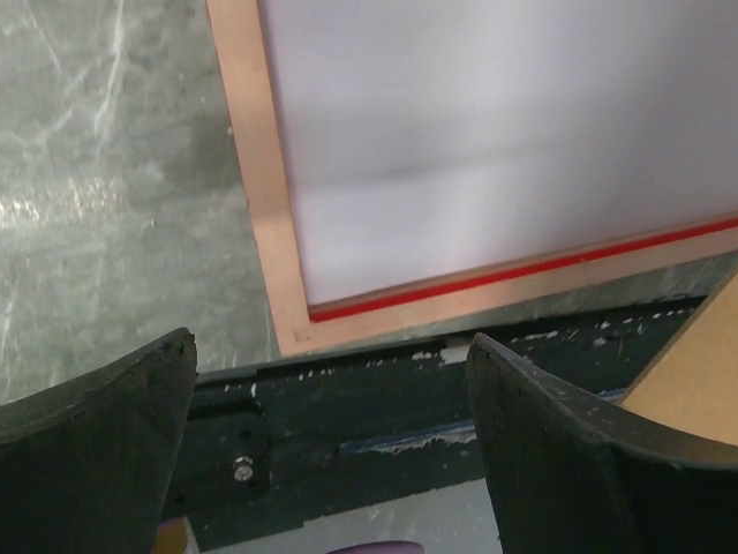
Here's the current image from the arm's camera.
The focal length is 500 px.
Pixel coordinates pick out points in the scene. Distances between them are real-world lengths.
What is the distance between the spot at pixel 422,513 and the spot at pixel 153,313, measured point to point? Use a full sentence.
Measured in 3D, the distance from the spot at pixel 422,513 to the spot at pixel 153,313 is 23.8 centimeters.
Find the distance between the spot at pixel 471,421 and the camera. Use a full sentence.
From where the picture was taken, the spot at pixel 471,421 is about 31.8 centimeters away.
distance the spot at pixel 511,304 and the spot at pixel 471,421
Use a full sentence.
From the spot at pixel 511,304 to the spot at pixel 471,421 it is 8.6 centimeters.
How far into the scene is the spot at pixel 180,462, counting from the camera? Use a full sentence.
Judging by eye, the spot at pixel 180,462 is 25.8 centimeters from the camera.
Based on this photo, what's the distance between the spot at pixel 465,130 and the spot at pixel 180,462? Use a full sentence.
Taking depth into account, the spot at pixel 465,130 and the spot at pixel 180,462 are 21.9 centimeters apart.
